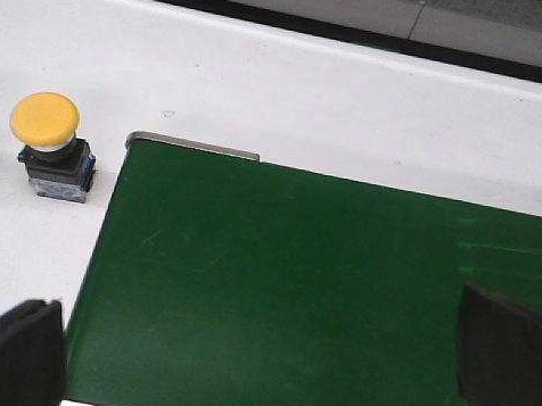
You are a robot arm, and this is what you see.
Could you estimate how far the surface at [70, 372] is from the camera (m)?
About 0.262 m
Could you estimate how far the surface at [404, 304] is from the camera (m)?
About 0.302 m
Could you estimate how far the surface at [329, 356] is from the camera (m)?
About 0.283 m
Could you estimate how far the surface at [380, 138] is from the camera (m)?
About 0.442 m
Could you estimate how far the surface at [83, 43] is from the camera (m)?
About 0.449 m
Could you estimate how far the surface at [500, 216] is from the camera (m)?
About 0.337 m
